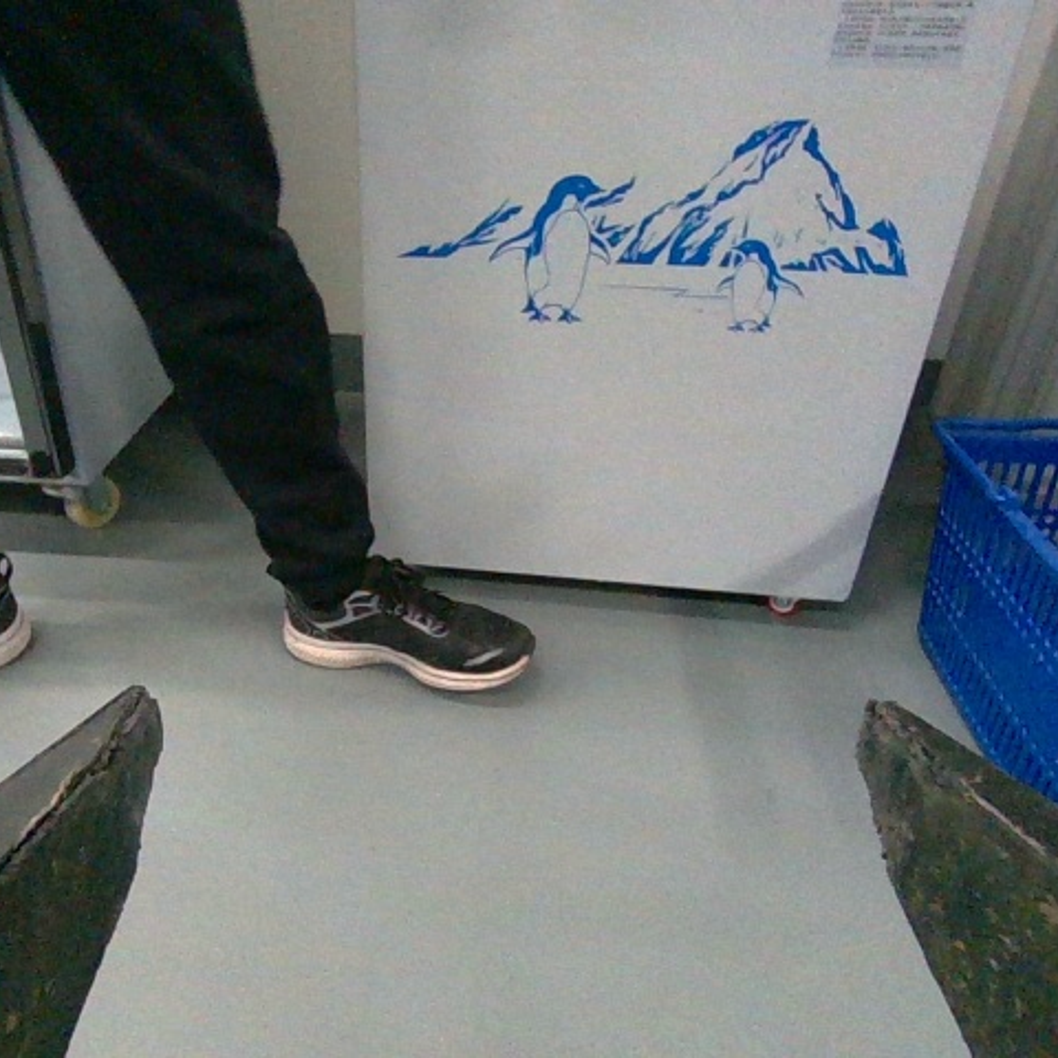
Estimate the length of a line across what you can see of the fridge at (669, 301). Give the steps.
Physical size: about 52.0 cm
Endpoints: (364, 301), (940, 301)
Size in pixels = 940 - 364 = 576 px
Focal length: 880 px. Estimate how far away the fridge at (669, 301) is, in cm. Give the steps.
Depth = focal length * physical size / size in pixels = 880 * 52.0 / 576 = 79.4 cm
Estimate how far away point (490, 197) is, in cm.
78.7
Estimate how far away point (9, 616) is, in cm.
92.9
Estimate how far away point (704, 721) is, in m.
0.841
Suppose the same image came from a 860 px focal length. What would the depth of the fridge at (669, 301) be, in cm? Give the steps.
Depth = focal length * physical size / size in pixels = 860 * 52.0 / 576 = 77.6 cm
